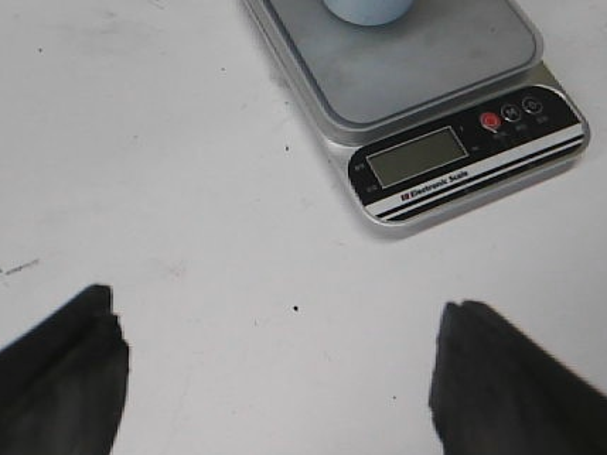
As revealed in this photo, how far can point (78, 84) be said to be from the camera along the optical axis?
1.343 feet

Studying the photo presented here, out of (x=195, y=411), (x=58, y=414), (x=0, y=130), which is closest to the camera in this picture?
(x=58, y=414)

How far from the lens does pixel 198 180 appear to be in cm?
38.9

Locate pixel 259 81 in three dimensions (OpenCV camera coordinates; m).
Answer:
(-0.027, -0.090, 0.419)

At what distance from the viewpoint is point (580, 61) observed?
1.455 ft

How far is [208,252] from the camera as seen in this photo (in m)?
0.371

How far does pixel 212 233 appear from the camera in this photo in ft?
1.233

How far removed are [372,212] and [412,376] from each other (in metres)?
0.085

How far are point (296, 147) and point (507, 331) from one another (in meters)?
0.308

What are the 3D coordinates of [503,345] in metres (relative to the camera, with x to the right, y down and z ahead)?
(0.028, 0.016, 0.098)

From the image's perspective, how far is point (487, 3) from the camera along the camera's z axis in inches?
16.15

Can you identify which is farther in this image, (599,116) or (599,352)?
(599,116)

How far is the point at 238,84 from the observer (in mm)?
418

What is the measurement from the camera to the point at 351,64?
0.383m

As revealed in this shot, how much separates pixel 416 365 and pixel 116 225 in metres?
0.173

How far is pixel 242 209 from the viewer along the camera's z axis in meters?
0.383

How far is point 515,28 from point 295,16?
5.11 inches

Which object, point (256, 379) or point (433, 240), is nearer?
point (256, 379)

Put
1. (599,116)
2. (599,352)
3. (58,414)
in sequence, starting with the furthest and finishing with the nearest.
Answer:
1. (599,116)
2. (599,352)
3. (58,414)

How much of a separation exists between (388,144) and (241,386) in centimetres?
15.0

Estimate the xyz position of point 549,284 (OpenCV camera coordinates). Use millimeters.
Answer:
(132, 30, 378)
